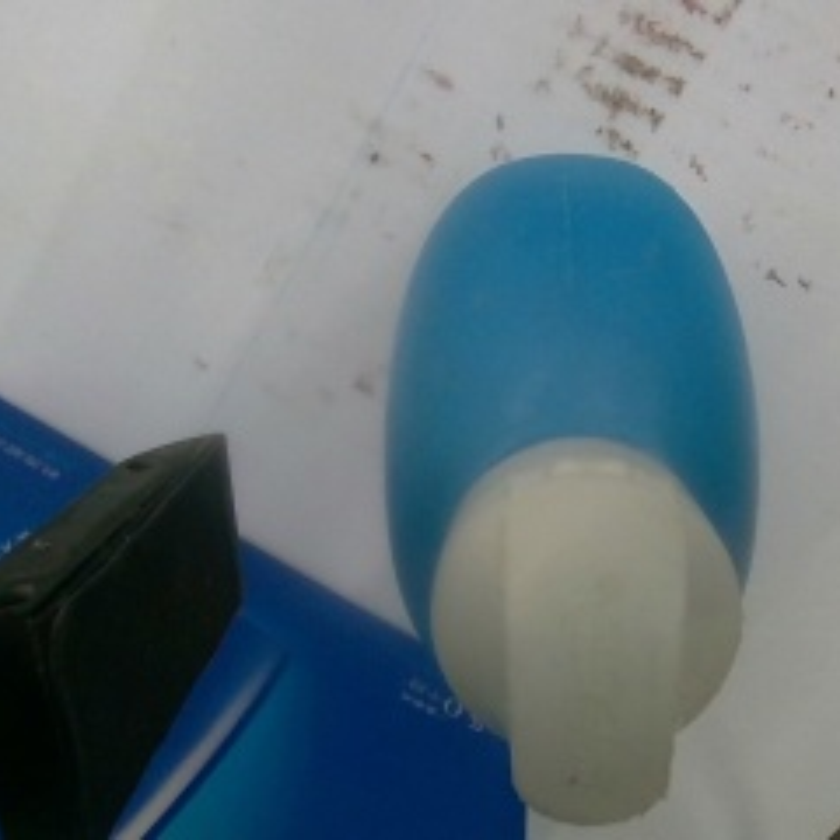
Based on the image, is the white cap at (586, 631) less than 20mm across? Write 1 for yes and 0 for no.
0
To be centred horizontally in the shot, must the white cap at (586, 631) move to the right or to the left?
Left
